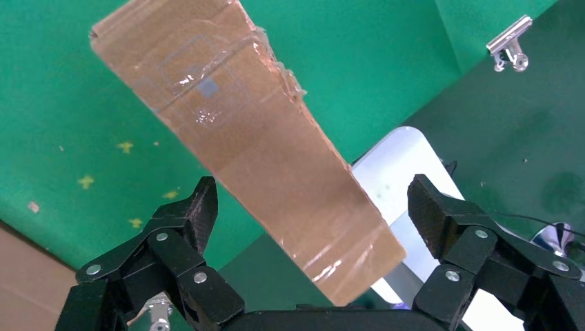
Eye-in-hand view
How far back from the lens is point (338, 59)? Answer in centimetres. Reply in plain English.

Seen from the camera, point (338, 59) lies at a depth of 38.2cm.

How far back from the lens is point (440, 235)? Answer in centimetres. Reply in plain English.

Seen from the camera, point (440, 235) lies at a depth of 12.4cm.

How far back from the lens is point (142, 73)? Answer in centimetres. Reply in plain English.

Seen from the camera, point (142, 73) lies at a depth of 12.9cm.

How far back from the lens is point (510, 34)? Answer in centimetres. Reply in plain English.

Seen from the camera, point (510, 34) lies at a depth of 43.0cm.

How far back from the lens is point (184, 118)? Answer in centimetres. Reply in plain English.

Seen from the camera, point (184, 118) lies at a depth of 13.8cm.

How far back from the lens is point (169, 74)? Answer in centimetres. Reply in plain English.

Seen from the camera, point (169, 74) lies at a depth of 13.2cm.

